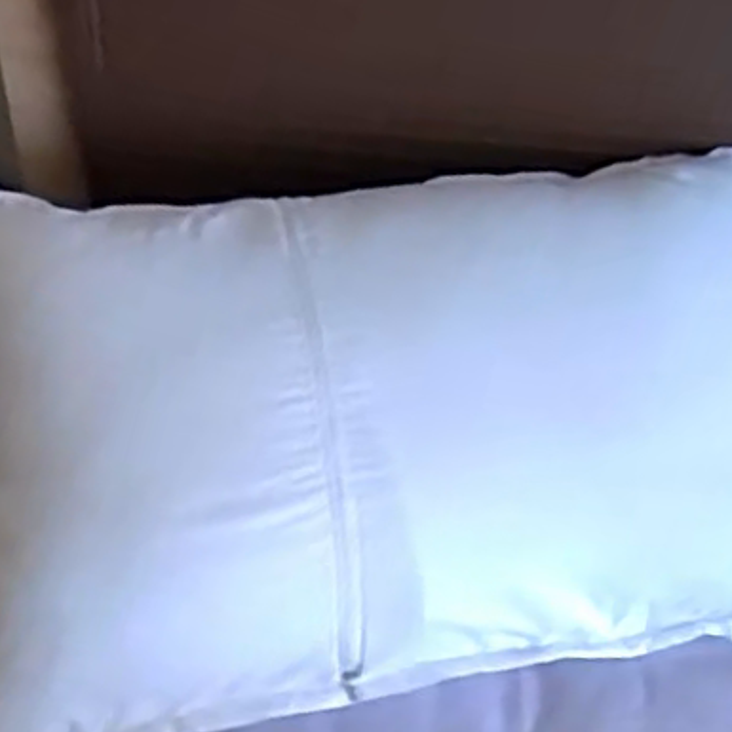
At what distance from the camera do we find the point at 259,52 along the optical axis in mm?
839

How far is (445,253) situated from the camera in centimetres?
80.0

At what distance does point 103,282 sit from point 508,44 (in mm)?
319

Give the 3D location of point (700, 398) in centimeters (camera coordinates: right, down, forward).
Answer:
(22.0, 2.1, 74.0)

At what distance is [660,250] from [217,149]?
1.172ft

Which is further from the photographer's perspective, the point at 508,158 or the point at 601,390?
the point at 508,158

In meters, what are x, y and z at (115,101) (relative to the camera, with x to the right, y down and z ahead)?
(-0.194, -0.204, 0.904)

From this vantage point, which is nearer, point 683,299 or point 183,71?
point 683,299

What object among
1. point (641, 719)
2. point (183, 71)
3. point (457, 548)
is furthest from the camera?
point (183, 71)

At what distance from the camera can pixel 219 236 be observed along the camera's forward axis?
0.788 meters

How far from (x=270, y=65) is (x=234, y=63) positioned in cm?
2.8

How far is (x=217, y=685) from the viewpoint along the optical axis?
68.9cm

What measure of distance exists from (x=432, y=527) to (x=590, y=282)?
0.212 metres

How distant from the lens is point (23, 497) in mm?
688

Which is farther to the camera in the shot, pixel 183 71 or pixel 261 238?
pixel 183 71

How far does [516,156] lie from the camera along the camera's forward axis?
914 millimetres

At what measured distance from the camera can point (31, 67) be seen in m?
0.922

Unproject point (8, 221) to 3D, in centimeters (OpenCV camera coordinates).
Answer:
(-25.5, -10.2, 83.1)

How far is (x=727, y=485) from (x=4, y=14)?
642 millimetres

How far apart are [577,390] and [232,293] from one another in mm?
234

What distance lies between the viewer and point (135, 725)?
669mm

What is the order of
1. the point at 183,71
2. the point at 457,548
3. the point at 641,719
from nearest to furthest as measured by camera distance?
the point at 457,548, the point at 641,719, the point at 183,71

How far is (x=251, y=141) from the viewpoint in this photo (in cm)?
91.0
